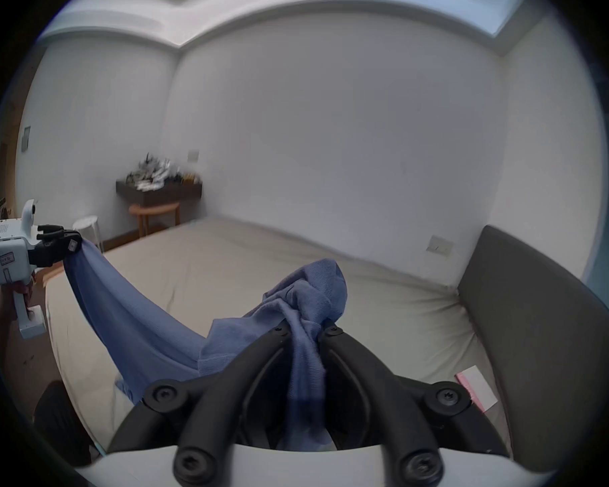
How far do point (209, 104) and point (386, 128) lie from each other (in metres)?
1.45

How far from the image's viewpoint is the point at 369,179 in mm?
1041

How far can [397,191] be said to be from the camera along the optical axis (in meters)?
1.00

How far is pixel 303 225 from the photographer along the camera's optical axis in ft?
4.20

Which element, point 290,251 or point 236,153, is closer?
point 290,251

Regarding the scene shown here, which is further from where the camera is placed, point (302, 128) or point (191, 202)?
point (191, 202)

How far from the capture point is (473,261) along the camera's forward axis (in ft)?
2.99

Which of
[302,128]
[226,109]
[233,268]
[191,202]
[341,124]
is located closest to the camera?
[233,268]

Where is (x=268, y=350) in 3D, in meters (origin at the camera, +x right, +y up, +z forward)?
(-0.017, -0.049, 0.077)

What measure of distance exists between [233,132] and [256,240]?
0.88 metres

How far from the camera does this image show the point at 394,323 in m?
0.67

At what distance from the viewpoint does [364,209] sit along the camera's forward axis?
110.6cm

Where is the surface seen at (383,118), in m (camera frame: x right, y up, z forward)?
(0.456, 0.732, 0.890)

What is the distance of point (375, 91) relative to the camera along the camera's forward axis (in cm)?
84.1

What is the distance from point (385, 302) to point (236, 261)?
29.25 inches

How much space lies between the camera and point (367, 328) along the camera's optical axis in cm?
63.2

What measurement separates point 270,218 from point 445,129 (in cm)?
130.3

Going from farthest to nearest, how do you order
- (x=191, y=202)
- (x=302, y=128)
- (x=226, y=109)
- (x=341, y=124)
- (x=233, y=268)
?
(x=191, y=202)
(x=226, y=109)
(x=302, y=128)
(x=341, y=124)
(x=233, y=268)

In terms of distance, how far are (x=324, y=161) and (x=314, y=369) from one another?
1.17 meters

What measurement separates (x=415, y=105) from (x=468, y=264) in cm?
106.0

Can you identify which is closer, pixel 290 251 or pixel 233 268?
pixel 233 268

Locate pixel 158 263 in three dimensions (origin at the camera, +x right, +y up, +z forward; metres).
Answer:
(-0.694, -0.097, 0.726)

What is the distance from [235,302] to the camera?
0.65 meters
